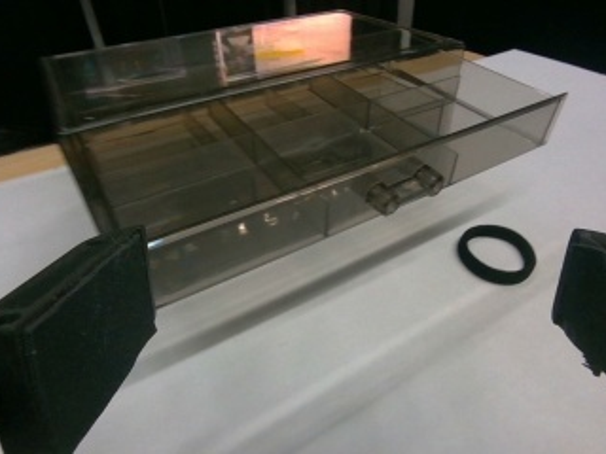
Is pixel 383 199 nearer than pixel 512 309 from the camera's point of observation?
Yes

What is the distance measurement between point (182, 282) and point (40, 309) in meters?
0.081

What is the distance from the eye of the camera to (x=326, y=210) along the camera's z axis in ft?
0.523

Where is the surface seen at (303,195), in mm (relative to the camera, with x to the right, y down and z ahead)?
(0, -11, 150)

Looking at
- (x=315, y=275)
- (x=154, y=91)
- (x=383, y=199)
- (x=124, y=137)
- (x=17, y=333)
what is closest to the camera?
(x=17, y=333)

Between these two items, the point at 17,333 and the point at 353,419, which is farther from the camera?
the point at 353,419

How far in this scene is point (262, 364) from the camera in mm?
199

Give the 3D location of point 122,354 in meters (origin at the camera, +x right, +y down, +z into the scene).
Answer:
(-0.034, 0.024, 0.077)

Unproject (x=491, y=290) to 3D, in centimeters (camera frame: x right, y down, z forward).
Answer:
(10.7, 3.6, 23.0)

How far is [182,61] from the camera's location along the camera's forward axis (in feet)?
0.912

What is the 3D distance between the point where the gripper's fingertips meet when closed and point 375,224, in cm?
17.2

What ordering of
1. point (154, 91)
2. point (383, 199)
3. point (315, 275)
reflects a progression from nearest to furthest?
point (383, 199) < point (315, 275) < point (154, 91)

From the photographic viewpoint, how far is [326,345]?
206 millimetres

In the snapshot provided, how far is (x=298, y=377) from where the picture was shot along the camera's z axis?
0.193 meters

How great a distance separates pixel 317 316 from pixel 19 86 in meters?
1.632

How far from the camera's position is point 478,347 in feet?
0.664

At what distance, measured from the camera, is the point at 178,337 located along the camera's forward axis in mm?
212

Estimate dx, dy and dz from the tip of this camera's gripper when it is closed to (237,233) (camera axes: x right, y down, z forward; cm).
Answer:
(-3.6, -0.4, 3.0)

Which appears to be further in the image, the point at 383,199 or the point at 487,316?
the point at 487,316

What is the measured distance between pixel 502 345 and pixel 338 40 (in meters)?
0.243

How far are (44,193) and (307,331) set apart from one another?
0.243 m

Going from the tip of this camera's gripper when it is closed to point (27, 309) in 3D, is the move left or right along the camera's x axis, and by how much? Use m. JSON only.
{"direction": "left", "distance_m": 0.053}

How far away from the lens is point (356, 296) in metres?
0.230

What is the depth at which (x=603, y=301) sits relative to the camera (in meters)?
0.074

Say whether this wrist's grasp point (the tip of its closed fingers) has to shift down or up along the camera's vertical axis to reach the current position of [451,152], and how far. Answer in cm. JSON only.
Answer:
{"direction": "up", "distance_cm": 4.0}

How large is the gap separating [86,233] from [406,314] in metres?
0.216

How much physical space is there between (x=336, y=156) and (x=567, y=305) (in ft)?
0.536
